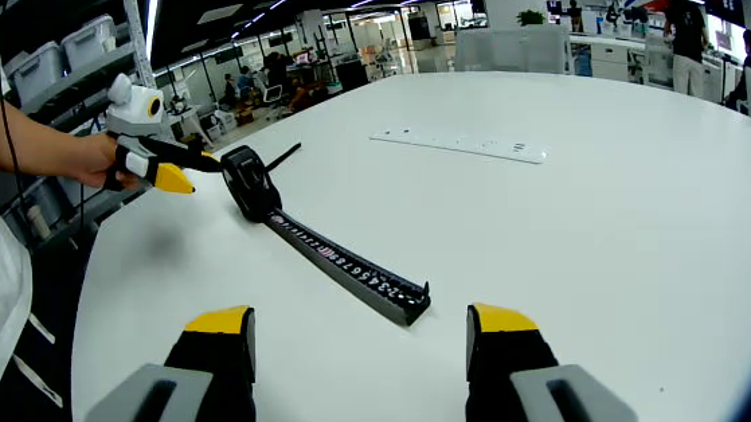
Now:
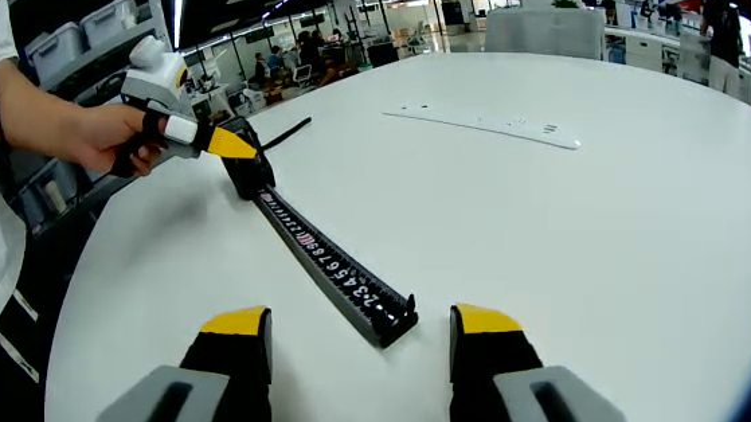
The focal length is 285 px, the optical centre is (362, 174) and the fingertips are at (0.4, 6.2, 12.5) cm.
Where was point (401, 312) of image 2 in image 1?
[419, 296]
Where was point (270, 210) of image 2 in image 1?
[285, 230]
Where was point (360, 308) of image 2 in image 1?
[387, 298]
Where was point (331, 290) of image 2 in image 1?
[359, 290]
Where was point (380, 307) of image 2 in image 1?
[402, 296]
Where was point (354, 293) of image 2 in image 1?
[379, 289]
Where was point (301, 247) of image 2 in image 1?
[325, 259]
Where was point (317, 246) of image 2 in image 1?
[338, 257]
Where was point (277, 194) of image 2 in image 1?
[287, 215]
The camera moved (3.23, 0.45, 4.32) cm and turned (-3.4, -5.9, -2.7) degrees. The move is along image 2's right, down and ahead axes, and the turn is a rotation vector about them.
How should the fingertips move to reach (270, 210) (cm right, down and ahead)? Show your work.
Same point in image 1: (285, 230)
Lens distortion: small
With the camera's turn undone = (285, 230) rotated by (3.4, 5.9, 2.7) degrees = (314, 209)
Shift in x = 314 − 270 = 44 px
Pixels from centre = 314 − 362 = -48 px
Depth = (focal length × move right − pixels from centre × move ahead) / shift = (285 × 3.23 − (-48) × 4.32) / 44 = (920.55 − (-207.36)) / 44 = 1127.91 / 44 = 25.6 cm
Right of the camera ≈ -8.7 cm
Down from the camera ≈ 3.4 cm
From the fingertips = (right, down, depth) − fingertips = (-8.7, 3.4, 25.6) − (0.4, 6.2, 12.5) = (-9.1, -2.8, 13.1) cm
Between the fingers? no
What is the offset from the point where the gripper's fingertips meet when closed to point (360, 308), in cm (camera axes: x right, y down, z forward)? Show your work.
Same point in image 1: (387, 298)
Lens distortion: small
With the camera's turn undone = (387, 298) rotated by (3.4, 5.9, 2.7) degrees = (411, 282)
Shift in x = 411 − 360 = 51 px
Pixels from centre = 411 − 362 = 49 px
Depth = (focal length × move right − pixels from centre × move ahead) / shift = (285 × 3.23 − 49 × 4.32) / 51 = (920.55 − 211.68) / 51 = 708.87 / 51 = 13.9 cm
Right of the camera ≈ -0.1 cm
Down from the camera ≈ 7.1 cm
From the fingertips = (right, down, depth) − fingertips = (-0.1, 7.1, 13.9) − (0.4, 6.2, 12.5) = (-0.5, 0.9, 1.4) cm
Between the fingers? maybe
